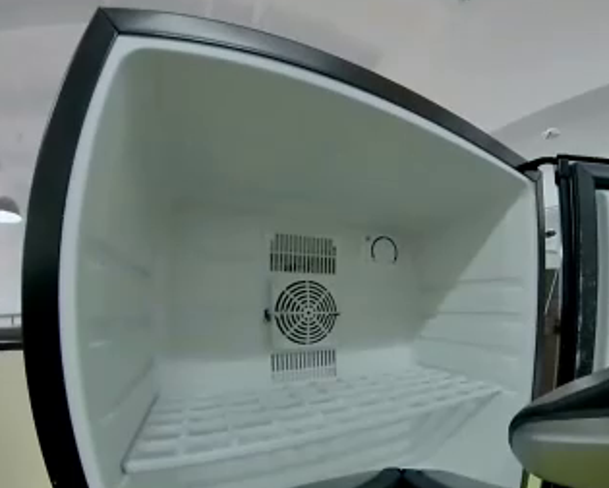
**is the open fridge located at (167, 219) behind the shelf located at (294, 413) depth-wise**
yes

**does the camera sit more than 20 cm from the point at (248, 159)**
yes

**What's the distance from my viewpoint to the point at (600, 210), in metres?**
~0.199 m

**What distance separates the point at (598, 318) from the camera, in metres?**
~0.179 m

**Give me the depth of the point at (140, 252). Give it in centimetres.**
~25.3 cm

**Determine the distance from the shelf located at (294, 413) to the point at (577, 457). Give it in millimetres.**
~216 mm

